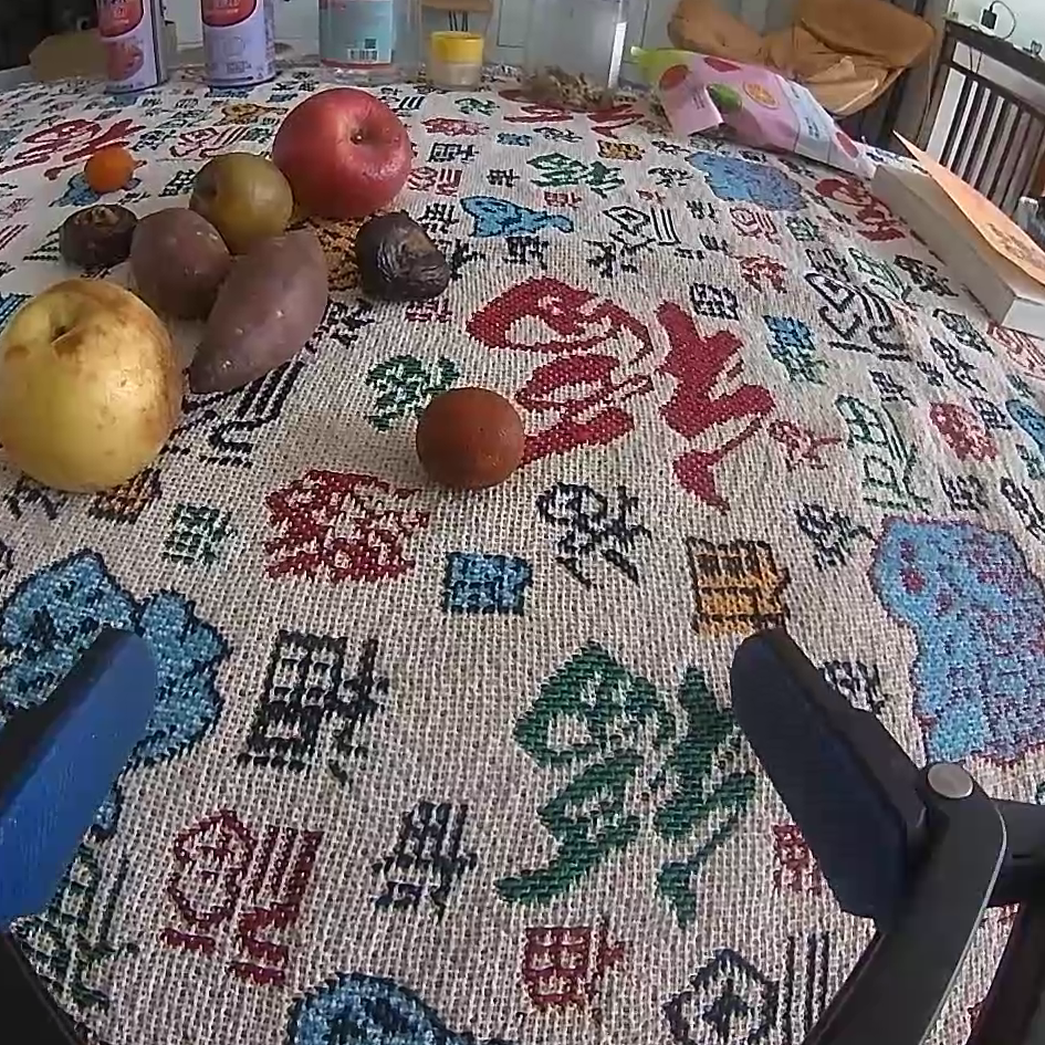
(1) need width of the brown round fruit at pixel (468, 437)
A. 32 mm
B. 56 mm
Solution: A
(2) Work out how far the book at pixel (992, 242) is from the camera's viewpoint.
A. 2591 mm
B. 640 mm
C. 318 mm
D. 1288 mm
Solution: C
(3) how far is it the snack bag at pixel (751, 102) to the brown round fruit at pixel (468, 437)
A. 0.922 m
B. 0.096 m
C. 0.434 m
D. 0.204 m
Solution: C
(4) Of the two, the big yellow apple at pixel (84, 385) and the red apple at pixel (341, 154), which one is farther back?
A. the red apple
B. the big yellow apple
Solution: A
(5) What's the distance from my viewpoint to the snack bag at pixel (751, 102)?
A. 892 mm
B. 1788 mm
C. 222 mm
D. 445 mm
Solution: D
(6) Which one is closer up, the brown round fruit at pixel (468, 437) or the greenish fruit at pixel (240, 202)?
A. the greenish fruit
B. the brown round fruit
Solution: B
